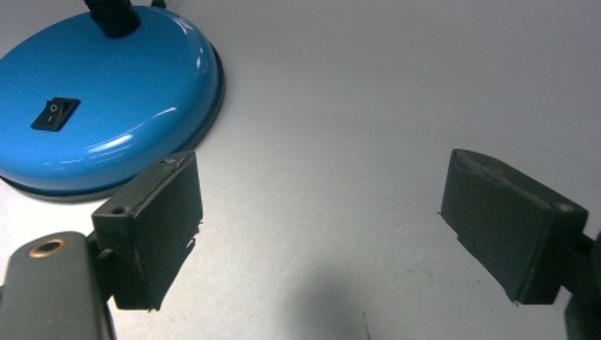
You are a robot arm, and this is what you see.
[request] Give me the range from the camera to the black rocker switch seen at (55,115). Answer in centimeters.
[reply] 15.6 centimeters or so.
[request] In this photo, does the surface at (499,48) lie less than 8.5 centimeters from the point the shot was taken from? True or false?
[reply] false
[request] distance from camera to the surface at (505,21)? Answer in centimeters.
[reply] Somewhere near 21.9 centimeters.
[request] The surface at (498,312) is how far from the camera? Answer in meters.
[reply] Its depth is about 0.123 meters.
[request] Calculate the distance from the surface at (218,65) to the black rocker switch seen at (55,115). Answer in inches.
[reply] They're about 3.7 inches apart.
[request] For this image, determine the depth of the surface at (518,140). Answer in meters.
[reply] Estimated at 0.165 meters.
